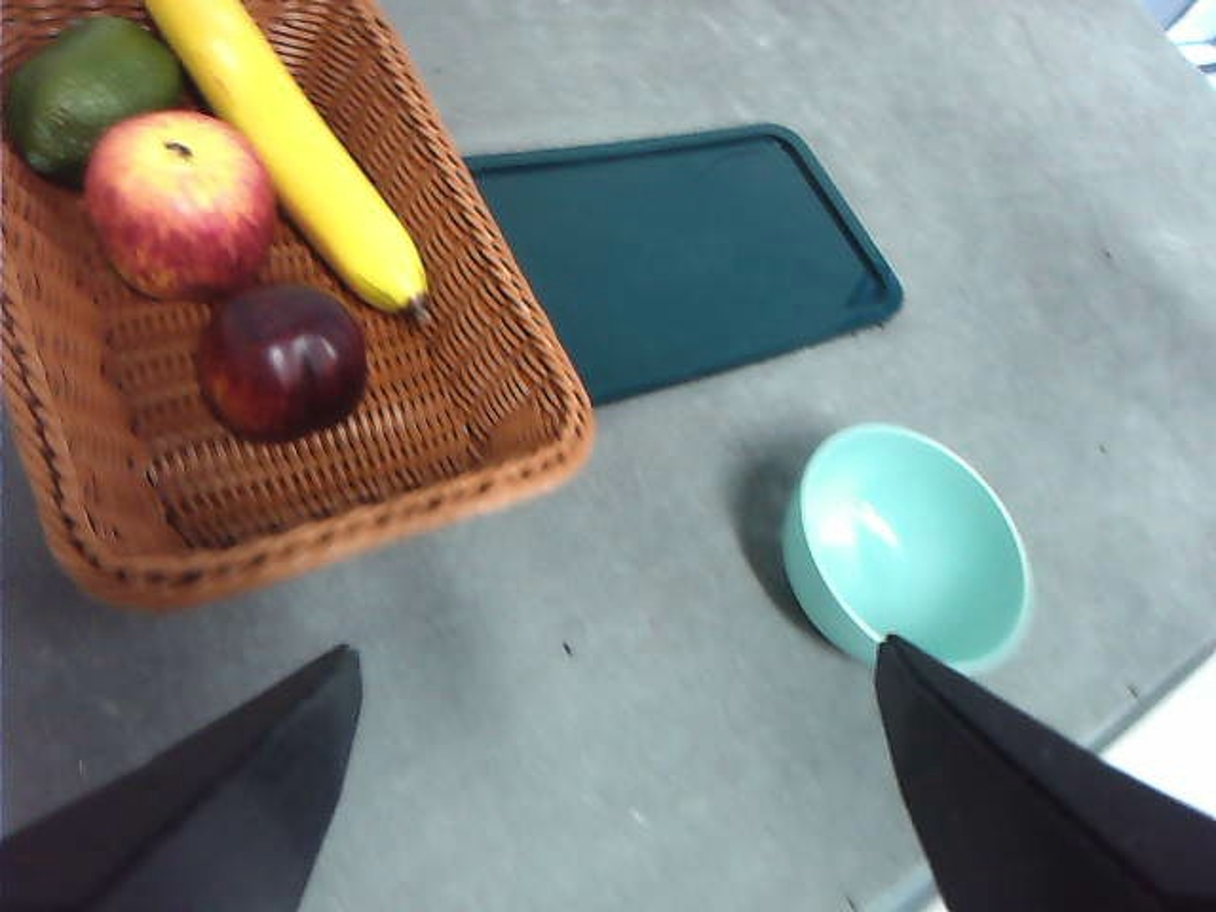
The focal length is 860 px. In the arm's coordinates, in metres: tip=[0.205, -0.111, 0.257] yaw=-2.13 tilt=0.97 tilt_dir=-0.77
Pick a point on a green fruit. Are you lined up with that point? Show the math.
Green fruit: at (86, 86)
Where the gripper would land if lowered straight down: (435, 886)
Gap right in the image: about -0.183 m
Gap up in the image: about 0.276 m
Image right, in the arm's axes = (cos(yaw), sin(yaw)) = (cos(-2.13), sin(-2.13)) = (-0.531, -0.848)
Image up, in the arm's axes = (-sin(yaw), cos(yaw)) = (0.848, -0.531)
Move = gap right * image right + gap up * image up = -0.183 * (-0.531, -0.848) + 0.276 * (0.848, -0.531) = (0.331, 0.009) m
Goal = tip + move = (0.205, -0.111) + (0.331, 0.009) = (0.536, -0.102) m
Length of the move = sqrt(0.331^2 + 0.009^2) = 0.331 m
Lined up (within 0.02 m)? 0.331 >= 0.02, so no
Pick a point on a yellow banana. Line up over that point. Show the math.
Yellow banana: at (291, 145)
Where the gripper would land if lowered straight down: (435, 886)
Gap right in the image: about -0.105 m
Gap up in the image: about 0.282 m
Image right, in the arm's axes = (cos(yaw), sin(yaw)) = (cos(-2.13), sin(-2.13)) = (-0.531, -0.848)
Image up, in the arm's axes = (-sin(yaw), cos(yaw)) = (0.848, -0.531)
Move = gap right * image right + gap up * image up = -0.105 * (-0.531, -0.848) + 0.282 * (0.848, -0.531) = (0.295, -0.061) m
Goal = tip + move = (0.205, -0.111) + (0.295, -0.061) = (0.500, -0.172) m
Length of the move = sqrt(0.295^2 + (-0.061)^2) = 0.301 m
Lined up before the move (within 0.02 m)? 0.301 >= 0.02, so no
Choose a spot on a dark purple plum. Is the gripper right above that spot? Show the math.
Dark purple plum: at (282, 360)
Where the gripper would land if lowered straight down: (435, 886)
Gap right in the image: about -0.084 m
Gap up in the image: about 0.163 m
Image right, in the arm's axes = (cos(yaw), sin(yaw)) = (cos(-2.13), sin(-2.13)) = (-0.531, -0.848)
Image up, in the arm's axes = (-sin(yaw), cos(yaw)) = (0.848, -0.531)
Move = gap right * image right + gap up * image up = -0.084 * (-0.531, -0.848) + 0.163 * (0.848, -0.531) = (0.183, -0.015) m
Goal = tip + move = (0.205, -0.111) + (0.183, -0.015) = (0.388, -0.126) m
Length of the move = sqrt(0.183^2 + (-0.015)^2) = 0.184 m
Lined up (within 0.02 m)? 0.184 >= 0.02, so no
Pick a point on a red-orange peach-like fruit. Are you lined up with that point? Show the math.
Red-orange peach-like fruit: at (181, 200)
Where the gripper would land if lowered straight down: (435, 886)
Gap right in the image: about -0.132 m
Gap up in the image: about 0.218 m
Image right, in the arm's axes = (cos(yaw), sin(yaw)) = (cos(-2.13), sin(-2.13)) = (-0.531, -0.848)
Image up, in the arm's axes = (-sin(yaw), cos(yaw)) = (0.848, -0.531)
Move = gap right * image right + gap up * image up = -0.132 * (-0.531, -0.848) + 0.218 * (0.848, -0.531) = (0.255, -0.004) m
Goal = tip + move = (0.205, -0.111) + (0.255, -0.004) = (0.460, -0.115) m
Length of the move = sqrt(0.255^2 + (-0.004)^2) = 0.255 m
Lined up (within 0.02 m)? 0.255 >= 0.02, so no
